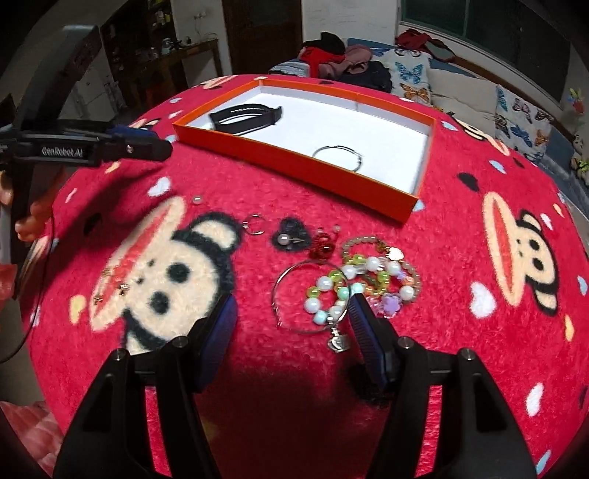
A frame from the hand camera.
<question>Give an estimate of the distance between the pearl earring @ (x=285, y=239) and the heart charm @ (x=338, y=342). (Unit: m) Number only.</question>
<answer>0.079</answer>
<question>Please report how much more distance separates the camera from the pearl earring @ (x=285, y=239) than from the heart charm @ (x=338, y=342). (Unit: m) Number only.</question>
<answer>0.040</answer>
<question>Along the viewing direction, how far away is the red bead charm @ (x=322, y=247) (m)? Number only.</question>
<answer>0.156</answer>
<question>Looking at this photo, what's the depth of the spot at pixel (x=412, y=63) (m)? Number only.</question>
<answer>1.052</answer>
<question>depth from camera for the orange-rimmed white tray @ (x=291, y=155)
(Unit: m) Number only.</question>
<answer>0.177</answer>
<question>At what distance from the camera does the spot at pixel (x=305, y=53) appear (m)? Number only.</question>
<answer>1.080</answer>
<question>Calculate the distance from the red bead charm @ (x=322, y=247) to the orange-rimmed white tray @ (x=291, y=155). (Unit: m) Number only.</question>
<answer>0.081</answer>
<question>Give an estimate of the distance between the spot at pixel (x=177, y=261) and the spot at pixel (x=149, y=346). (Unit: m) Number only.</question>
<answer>0.068</answer>
